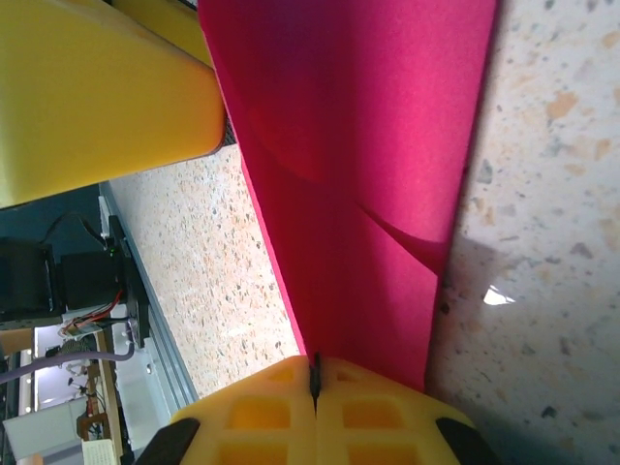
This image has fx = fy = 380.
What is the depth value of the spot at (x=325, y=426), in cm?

6.1

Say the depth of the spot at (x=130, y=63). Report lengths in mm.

62

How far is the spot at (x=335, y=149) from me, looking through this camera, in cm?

8.3

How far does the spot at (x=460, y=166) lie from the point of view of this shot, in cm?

6.3

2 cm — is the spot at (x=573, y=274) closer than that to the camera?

No.

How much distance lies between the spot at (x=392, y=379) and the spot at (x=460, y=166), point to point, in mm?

47

